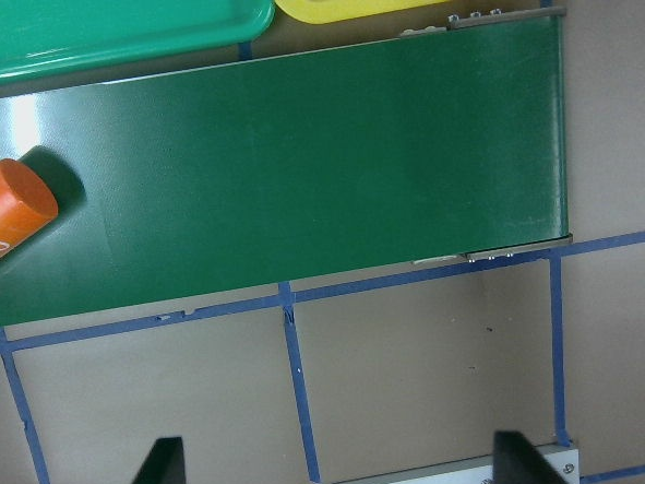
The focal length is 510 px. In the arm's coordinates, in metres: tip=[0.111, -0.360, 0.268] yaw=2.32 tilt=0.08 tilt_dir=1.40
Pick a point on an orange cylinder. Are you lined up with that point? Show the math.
Orange cylinder: at (8, 202)
Going straight down, the gripper lands at: (296, 274)
Error right in the picture ≈ -0.180 m
Error up in the picture ≈ 0.071 m
Picture right, in the arm's axes = (cos(yaw), sin(yaw)) = (cos(2.32), sin(2.32)) = (-0.681, 0.732)
Picture up, in the arm's axes = (-sin(yaw), cos(yaw)) = (-0.732, -0.681)
Move = error right · picture right + error up · picture up = -0.180 · (-0.681, 0.732) + 0.071 · (-0.732, -0.681) = (0.071, -0.180) m
Target = tip + move = (0.111, -0.360) + (0.071, -0.180) = (0.182, -0.540) m
Length of the move = √(0.071² + (-0.180)²) = 0.193 m
Lined up (within 0.02 m)? 0.193 ≥ 0.02, so no
